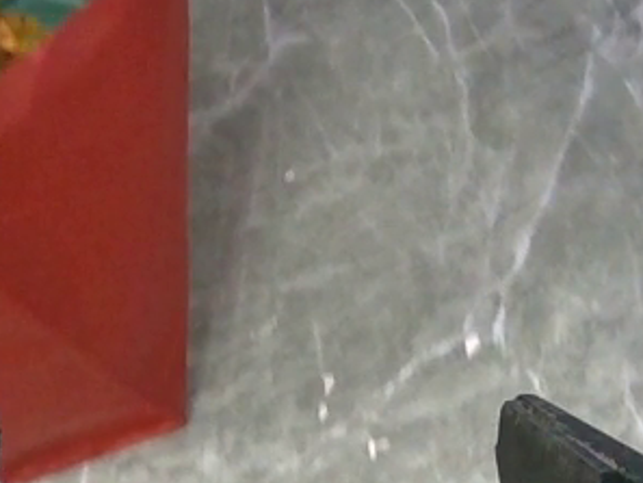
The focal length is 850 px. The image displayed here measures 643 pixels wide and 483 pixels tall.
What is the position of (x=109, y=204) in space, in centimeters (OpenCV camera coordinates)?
(-7.4, -1.3, 29.5)

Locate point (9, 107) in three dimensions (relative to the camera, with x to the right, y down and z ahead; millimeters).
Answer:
(-87, -37, 237)

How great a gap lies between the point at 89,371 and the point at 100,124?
0.12 meters

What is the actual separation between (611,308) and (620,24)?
152 mm

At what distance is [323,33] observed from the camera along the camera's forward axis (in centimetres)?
48.4

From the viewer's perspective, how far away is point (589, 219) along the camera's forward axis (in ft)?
1.49

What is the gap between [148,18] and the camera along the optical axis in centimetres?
25.9

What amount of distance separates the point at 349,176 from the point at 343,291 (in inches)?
2.47

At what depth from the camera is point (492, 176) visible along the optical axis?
0.46m

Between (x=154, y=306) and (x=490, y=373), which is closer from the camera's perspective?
(x=154, y=306)

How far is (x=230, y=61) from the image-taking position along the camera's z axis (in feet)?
1.60

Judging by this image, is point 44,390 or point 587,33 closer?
point 44,390

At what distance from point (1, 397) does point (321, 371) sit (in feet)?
0.57

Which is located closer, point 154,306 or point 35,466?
point 154,306

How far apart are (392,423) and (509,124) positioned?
17.1cm

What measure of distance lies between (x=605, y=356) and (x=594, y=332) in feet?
0.04

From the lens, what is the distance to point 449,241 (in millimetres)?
458

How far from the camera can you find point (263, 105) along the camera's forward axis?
0.48 m

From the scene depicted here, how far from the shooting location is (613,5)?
47.2cm

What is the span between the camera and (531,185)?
45.9 cm

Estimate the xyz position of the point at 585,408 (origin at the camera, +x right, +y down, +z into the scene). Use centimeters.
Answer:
(13.5, 8.6, 43.7)
